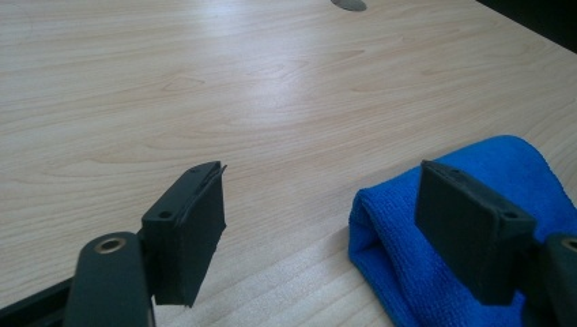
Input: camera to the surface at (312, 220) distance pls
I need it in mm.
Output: That's 169 mm.
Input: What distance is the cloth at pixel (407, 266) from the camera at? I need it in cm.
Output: 13.3 cm.
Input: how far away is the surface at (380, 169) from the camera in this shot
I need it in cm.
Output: About 20.3 cm.
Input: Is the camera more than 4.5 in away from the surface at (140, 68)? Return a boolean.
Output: True
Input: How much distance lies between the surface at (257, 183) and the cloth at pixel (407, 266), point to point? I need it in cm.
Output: Around 9.2 cm, point to point.
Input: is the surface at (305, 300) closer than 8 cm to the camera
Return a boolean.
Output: False
